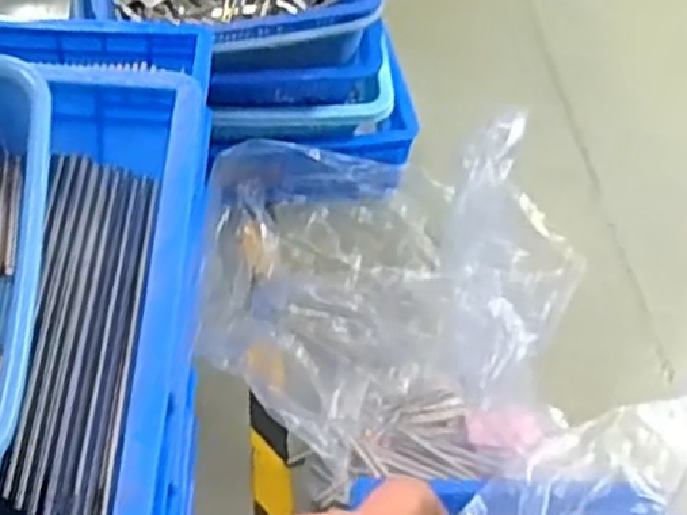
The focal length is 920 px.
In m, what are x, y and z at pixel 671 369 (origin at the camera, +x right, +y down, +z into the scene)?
(0.327, 0.118, 1.084)

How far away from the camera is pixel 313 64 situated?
1.026m

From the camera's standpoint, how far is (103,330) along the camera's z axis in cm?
50.5

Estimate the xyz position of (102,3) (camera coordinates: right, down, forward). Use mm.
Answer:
(-264, -279, 969)

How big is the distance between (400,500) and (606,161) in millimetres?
1001

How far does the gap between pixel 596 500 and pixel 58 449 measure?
354mm

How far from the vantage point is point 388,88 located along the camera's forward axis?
1.107m

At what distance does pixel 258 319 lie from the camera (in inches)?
38.73

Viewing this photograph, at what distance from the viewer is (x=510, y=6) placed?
1.590 m

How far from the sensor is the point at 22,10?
1.729 m

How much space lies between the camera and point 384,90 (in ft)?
3.598

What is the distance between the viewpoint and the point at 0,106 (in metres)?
0.520

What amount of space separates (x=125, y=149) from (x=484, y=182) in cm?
40.9

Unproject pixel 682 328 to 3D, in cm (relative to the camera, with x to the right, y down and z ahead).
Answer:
(35.9, 7.9, 115.5)

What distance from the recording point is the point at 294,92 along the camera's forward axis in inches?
41.11
